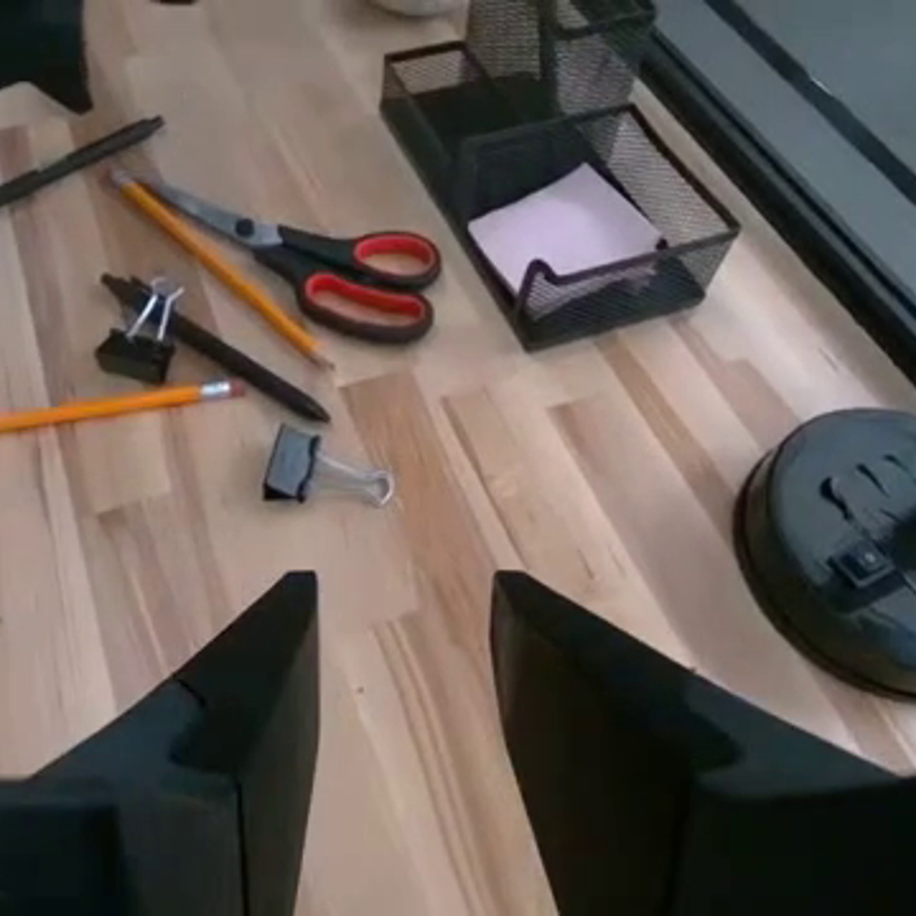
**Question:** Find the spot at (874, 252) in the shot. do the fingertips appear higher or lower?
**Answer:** The fingertips are lower in the shot.

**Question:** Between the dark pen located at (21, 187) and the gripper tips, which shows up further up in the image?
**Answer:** The dark pen located at (21, 187) is further up in the image.

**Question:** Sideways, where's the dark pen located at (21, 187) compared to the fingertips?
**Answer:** 18.6 centimeters to the left or so.

